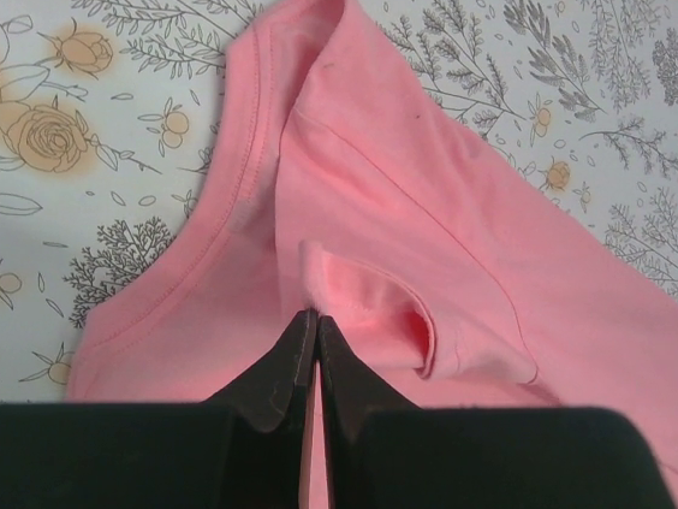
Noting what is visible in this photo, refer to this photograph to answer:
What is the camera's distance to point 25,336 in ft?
0.622

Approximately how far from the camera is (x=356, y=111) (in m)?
0.231

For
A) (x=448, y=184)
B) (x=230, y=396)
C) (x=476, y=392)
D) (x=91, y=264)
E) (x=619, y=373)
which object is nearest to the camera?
(x=230, y=396)

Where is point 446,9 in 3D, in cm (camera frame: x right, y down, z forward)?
(5.9, -13.4, 26.3)

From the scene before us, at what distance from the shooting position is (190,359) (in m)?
0.209

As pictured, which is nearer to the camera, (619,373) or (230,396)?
(230,396)

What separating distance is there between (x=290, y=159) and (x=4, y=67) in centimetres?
12.0

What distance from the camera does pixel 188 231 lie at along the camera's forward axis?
0.211 metres

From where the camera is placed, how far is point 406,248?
24.3cm

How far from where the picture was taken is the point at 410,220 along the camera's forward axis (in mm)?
249

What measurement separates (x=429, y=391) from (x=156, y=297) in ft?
0.515

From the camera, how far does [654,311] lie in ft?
1.127

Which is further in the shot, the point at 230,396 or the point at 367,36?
the point at 367,36

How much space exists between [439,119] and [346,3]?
0.076 m

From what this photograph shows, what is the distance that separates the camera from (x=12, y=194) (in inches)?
7.25

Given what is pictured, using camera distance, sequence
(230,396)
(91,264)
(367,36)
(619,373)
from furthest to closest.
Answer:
(619,373), (367,36), (91,264), (230,396)

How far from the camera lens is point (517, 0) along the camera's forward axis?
0.283m

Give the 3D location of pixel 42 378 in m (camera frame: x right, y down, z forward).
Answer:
(-0.127, 0.053, 0.193)

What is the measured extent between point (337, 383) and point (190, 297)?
14.0cm

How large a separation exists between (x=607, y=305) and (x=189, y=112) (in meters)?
0.290

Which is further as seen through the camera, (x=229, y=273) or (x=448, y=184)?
(x=448, y=184)

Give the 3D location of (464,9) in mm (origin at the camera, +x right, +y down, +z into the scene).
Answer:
(70, -137, 268)

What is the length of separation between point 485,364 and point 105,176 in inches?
8.00
